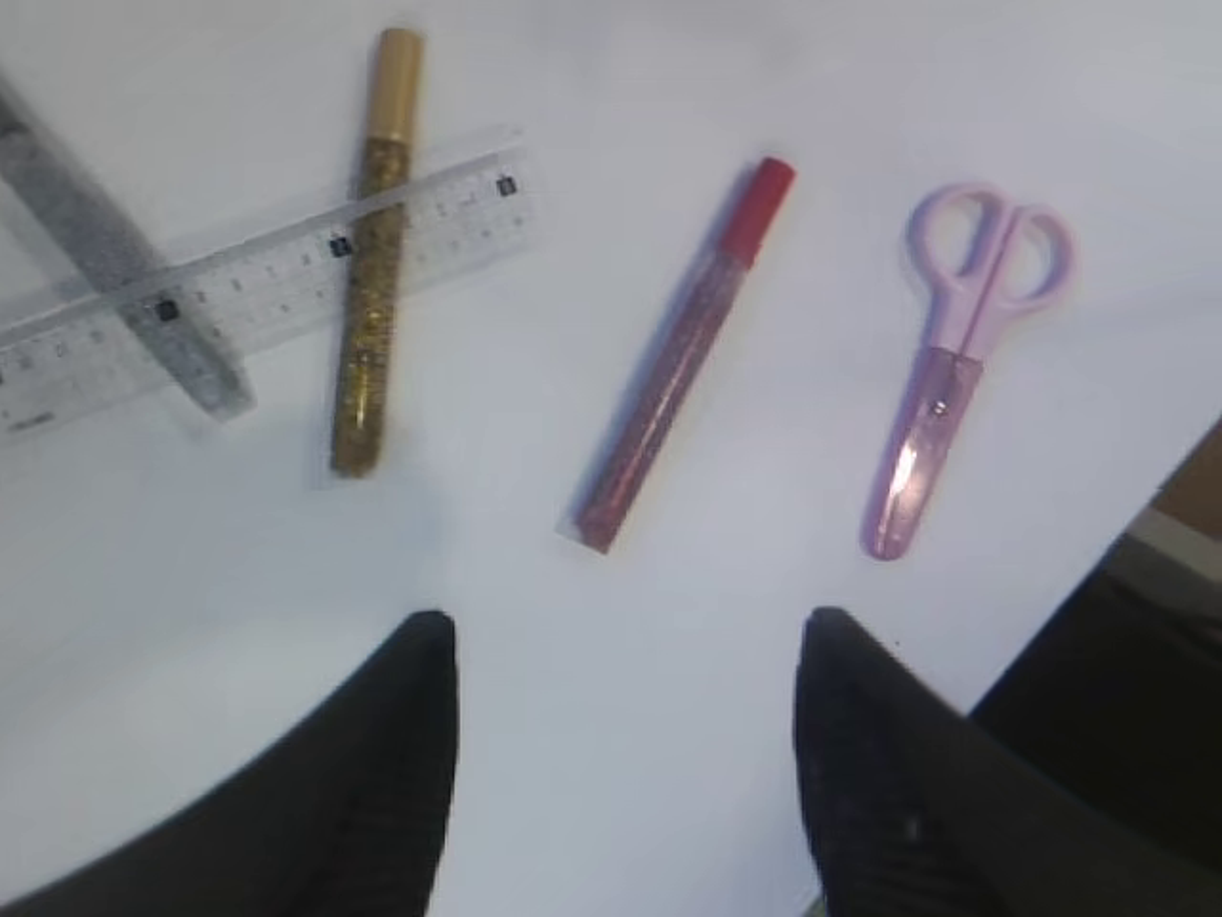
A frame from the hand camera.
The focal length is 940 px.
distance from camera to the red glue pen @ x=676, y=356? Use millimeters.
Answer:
approx. 283 mm
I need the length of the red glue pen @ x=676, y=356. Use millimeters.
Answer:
approx. 130 mm
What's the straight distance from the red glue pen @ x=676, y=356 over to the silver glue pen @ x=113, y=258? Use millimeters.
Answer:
approx. 163 mm
